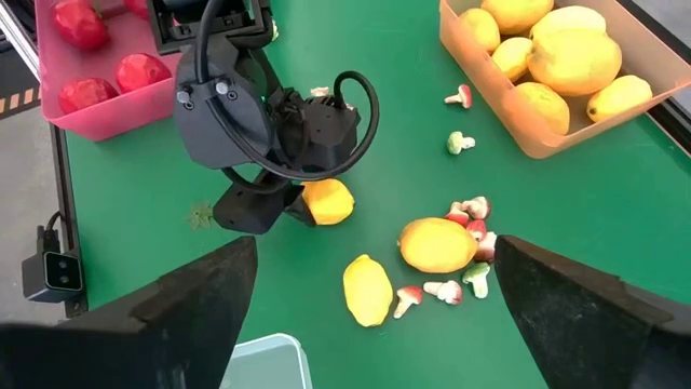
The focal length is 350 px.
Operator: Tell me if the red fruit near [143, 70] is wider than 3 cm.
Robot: Yes.
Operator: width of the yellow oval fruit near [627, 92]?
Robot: About 3.7 cm.
